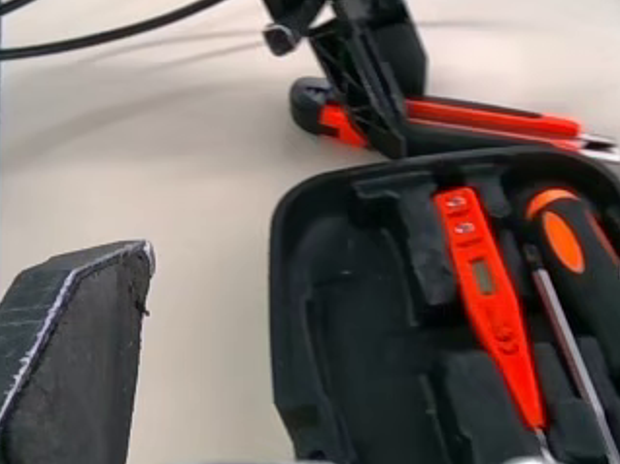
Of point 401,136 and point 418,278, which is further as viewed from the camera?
point 401,136

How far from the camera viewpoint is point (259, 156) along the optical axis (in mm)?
357

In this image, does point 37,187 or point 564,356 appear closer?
point 564,356

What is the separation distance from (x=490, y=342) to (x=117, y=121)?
0.711ft

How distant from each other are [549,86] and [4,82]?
0.916ft

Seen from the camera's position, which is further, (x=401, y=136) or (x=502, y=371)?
(x=401, y=136)

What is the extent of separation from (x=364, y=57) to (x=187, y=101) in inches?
4.33

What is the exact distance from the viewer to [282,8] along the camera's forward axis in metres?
0.318

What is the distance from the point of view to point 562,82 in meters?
0.389

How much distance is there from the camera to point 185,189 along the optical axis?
0.344 meters

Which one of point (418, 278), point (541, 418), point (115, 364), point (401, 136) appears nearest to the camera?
point (115, 364)

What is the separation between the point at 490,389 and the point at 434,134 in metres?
0.131

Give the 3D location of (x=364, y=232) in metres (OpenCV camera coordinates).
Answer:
(0.022, 0.000, 0.309)

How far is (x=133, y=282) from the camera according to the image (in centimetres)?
9.9

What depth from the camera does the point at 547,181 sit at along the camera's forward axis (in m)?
0.312

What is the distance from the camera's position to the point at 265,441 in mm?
256

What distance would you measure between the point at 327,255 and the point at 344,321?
0.030 m

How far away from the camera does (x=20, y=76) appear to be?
0.409 metres

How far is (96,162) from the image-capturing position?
0.360m

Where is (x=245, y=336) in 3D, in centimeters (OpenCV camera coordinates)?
(-2.3, 3.9, 28.6)

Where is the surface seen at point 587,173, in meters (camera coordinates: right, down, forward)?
(0.112, -0.023, 0.307)

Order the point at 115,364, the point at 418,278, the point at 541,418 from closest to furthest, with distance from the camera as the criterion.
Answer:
1. the point at 115,364
2. the point at 541,418
3. the point at 418,278

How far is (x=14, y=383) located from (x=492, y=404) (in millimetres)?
196
